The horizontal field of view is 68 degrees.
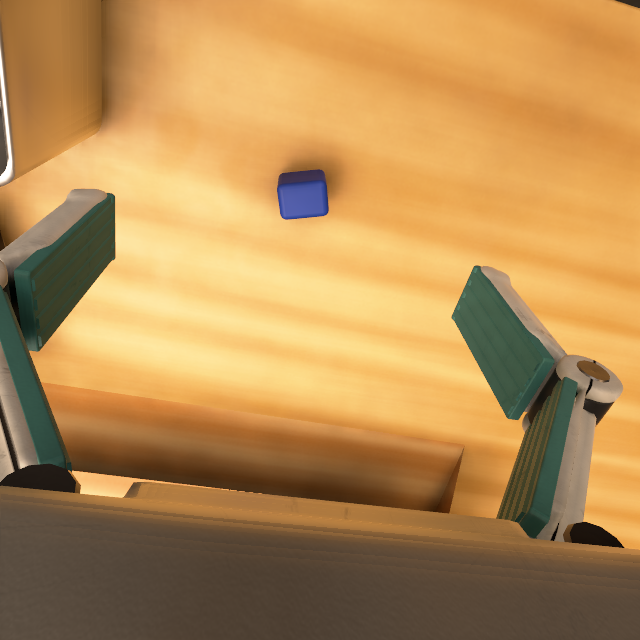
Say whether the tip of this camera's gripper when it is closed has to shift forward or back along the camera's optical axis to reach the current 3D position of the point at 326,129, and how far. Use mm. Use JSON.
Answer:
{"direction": "forward", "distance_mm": 61}

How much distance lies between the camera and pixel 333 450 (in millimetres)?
351

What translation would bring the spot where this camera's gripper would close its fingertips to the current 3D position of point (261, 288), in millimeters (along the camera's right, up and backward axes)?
(-27, -1, -107)

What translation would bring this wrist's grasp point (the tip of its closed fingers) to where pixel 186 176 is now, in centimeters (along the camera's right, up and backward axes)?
(-6.1, 5.4, -7.1)

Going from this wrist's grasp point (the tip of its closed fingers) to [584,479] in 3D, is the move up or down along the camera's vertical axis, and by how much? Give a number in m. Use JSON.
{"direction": "down", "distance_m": 0.054}

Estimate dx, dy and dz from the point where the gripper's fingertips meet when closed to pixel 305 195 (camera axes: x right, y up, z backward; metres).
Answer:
(0.001, 0.040, -0.054)

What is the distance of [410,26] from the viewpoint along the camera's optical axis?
0.690ft

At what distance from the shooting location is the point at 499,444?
35.8 centimetres

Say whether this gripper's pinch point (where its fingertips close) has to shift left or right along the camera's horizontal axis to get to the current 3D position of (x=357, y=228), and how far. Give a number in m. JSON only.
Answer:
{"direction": "right", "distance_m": 0.028}

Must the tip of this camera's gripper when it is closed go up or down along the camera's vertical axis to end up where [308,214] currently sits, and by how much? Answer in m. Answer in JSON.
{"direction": "up", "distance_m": 0.032}

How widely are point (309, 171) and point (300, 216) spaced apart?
25 mm

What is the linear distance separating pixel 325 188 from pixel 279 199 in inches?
0.89

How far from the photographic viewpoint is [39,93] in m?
0.161

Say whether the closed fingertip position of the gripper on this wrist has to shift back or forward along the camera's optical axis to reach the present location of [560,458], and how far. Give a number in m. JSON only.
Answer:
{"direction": "back", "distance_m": 0.073}

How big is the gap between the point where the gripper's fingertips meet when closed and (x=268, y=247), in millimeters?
98

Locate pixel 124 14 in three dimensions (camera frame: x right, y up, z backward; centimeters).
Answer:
(-8.4, 13.2, -20.4)

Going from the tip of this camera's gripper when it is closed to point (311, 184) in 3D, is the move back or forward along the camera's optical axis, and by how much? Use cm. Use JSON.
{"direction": "forward", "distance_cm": 5.2}

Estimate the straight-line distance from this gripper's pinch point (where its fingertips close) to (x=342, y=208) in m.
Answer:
0.094

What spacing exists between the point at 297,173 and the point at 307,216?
0.024 metres

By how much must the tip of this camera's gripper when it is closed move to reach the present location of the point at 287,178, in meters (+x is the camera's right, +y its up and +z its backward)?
(-0.008, 0.050, -0.059)
